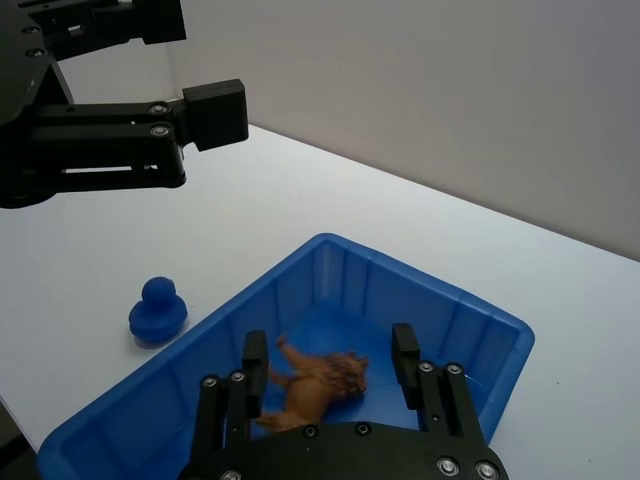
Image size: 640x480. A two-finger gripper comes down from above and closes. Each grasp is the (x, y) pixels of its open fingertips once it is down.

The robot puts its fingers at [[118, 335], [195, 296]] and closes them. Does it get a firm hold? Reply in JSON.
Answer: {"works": true}

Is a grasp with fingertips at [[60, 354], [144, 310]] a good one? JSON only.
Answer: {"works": false, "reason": "finger_hits_object"}

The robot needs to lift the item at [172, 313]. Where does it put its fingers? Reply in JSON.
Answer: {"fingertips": [[118, 340], [195, 293]]}

